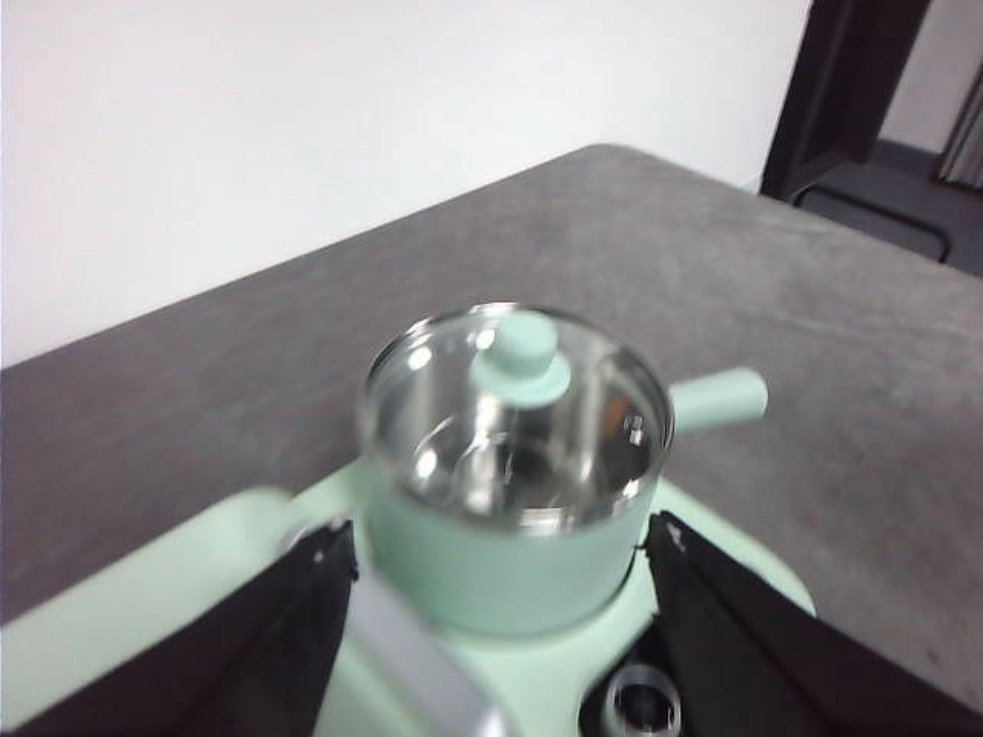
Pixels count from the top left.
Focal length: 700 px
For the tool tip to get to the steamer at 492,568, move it 0.01 meters left, 0.12 meters down and 0.15 meters forward.
